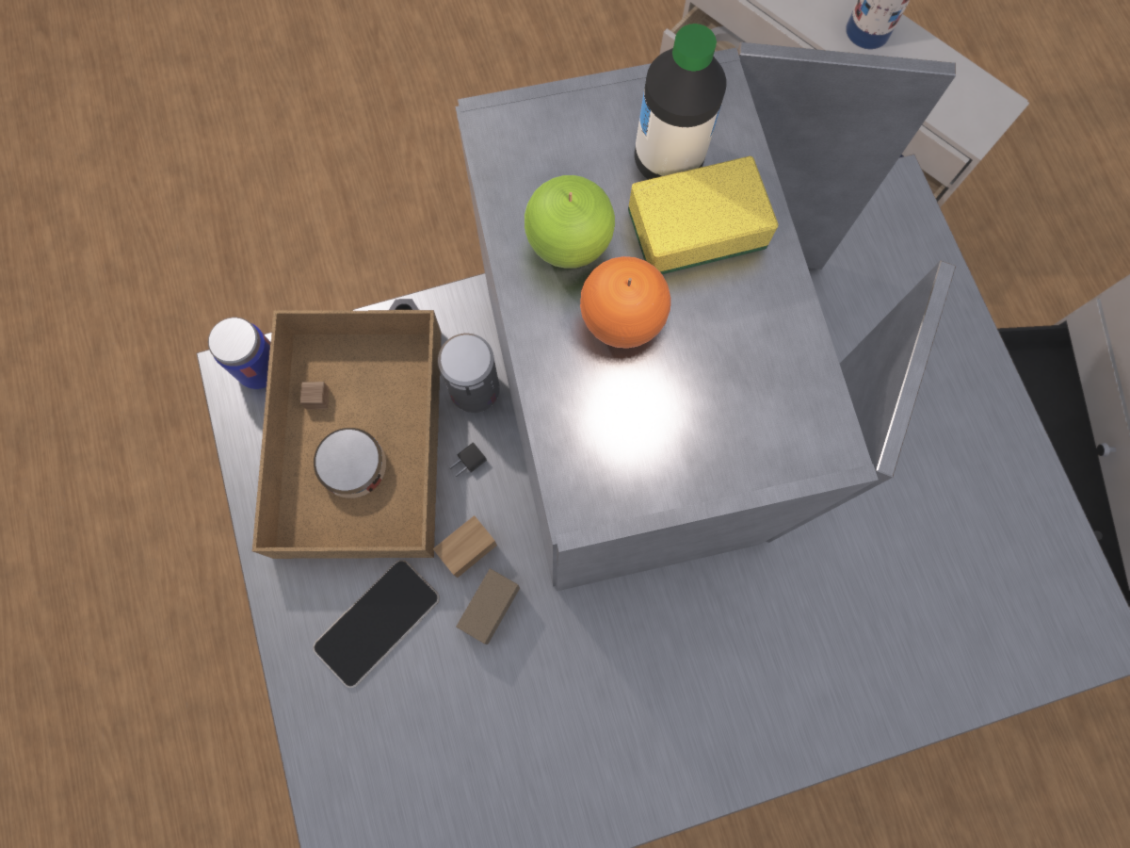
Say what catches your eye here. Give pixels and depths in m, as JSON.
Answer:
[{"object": "phone", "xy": [376, 623], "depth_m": 1.028}, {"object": "block", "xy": [465, 546], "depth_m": 1.018}]

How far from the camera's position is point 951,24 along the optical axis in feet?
7.582

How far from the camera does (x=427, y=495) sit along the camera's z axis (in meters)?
1.010

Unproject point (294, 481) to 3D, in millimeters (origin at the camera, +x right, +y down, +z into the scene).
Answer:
(-344, 73, 1078)

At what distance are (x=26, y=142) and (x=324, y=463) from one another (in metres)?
1.743

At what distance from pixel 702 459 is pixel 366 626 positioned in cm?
54.0

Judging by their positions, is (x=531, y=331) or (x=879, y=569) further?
(x=879, y=569)

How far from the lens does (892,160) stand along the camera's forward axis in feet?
2.989

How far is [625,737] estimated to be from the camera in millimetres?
1005

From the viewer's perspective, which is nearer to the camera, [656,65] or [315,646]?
[656,65]

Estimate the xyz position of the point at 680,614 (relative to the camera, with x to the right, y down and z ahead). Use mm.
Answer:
(142, 234, 1044)

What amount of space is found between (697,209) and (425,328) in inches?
20.23

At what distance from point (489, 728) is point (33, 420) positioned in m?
1.556

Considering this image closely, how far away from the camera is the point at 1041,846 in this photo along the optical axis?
1772 mm

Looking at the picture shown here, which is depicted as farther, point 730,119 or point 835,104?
point 835,104

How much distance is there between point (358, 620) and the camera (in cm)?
102.9

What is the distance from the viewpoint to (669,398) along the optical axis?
27.21 inches

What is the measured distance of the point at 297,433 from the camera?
3.592 feet
